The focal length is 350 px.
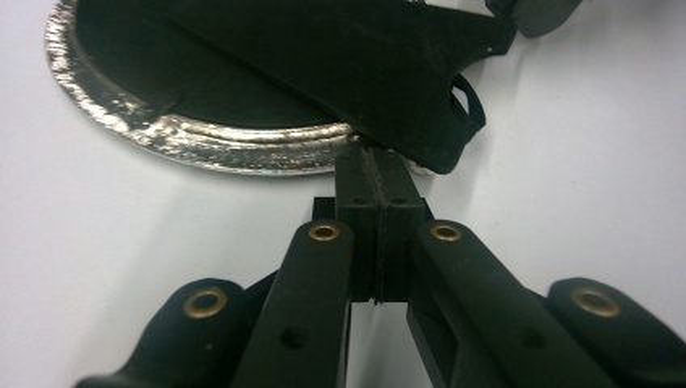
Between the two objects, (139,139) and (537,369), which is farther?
(139,139)

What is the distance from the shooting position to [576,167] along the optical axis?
0.116m

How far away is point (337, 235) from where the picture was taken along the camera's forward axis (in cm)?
7.4

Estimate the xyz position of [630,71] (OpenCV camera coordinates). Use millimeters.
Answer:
(110, -47, 134)

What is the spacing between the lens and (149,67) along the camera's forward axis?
0.413 ft

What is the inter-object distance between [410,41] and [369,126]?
3.9 centimetres

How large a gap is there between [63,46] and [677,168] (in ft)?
0.739

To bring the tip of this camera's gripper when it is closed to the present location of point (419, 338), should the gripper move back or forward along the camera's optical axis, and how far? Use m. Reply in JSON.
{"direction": "back", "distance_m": 0.034}

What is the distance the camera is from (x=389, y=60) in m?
0.117

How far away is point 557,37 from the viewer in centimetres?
14.4

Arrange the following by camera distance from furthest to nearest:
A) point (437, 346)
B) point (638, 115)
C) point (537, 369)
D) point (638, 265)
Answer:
point (638, 115) > point (638, 265) > point (437, 346) > point (537, 369)

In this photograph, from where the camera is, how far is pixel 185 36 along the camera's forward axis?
0.138 metres

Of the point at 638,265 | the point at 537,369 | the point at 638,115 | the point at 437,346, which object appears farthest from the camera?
the point at 638,115

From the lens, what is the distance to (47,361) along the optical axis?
94mm

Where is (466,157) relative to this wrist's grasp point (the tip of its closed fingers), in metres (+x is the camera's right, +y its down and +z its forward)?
(0.037, -0.008, 0.011)

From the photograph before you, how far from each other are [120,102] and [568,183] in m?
0.151

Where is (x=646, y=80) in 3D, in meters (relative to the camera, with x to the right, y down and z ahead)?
(0.114, -0.043, 0.132)

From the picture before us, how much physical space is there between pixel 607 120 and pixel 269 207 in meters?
0.121

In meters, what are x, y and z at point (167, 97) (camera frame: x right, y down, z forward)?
(-0.059, -0.032, 0.117)

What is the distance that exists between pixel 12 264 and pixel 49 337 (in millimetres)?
29

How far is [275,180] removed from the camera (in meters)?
0.106

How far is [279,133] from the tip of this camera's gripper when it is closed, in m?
0.028

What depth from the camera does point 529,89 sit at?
132 mm

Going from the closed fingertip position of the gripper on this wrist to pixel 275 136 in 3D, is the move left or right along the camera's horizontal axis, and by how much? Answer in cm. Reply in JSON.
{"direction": "left", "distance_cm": 2.5}

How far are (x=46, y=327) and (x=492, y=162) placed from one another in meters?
0.143

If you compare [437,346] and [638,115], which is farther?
[638,115]
